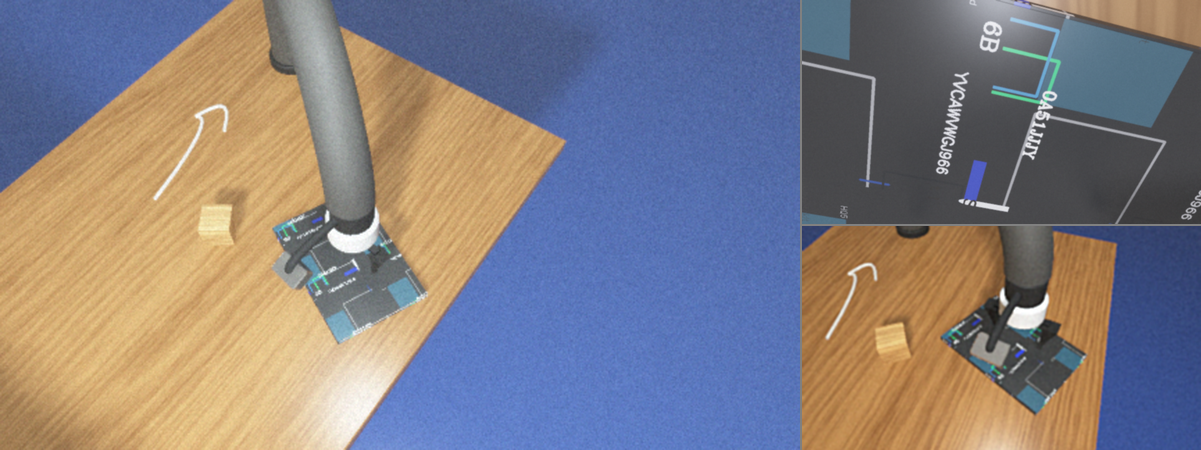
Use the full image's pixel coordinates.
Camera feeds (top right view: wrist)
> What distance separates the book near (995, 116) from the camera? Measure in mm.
About 119 mm.
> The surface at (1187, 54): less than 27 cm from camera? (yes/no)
Yes.
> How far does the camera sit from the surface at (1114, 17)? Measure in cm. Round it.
About 11 cm.
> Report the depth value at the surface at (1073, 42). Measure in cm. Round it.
About 11 cm.
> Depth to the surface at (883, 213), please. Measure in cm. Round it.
About 14 cm.
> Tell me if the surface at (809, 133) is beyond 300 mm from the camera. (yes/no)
No.
